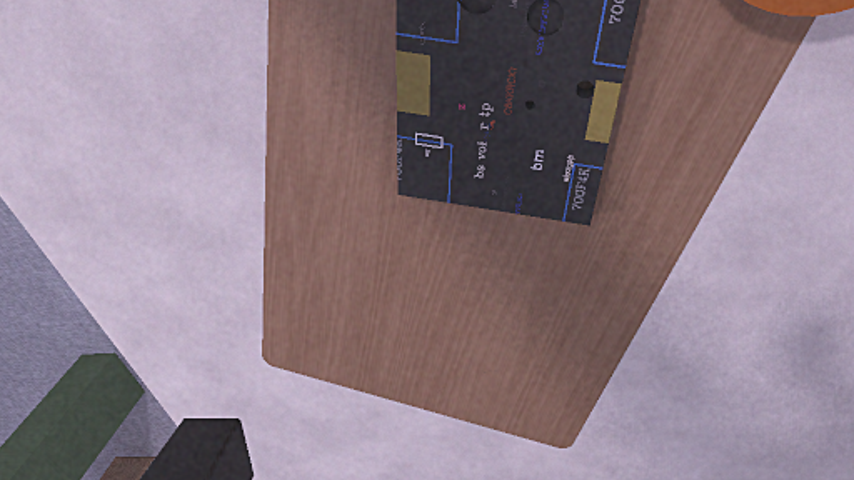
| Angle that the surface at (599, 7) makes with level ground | 0° |
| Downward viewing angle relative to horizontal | 51° |
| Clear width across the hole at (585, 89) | 9 millimeters |
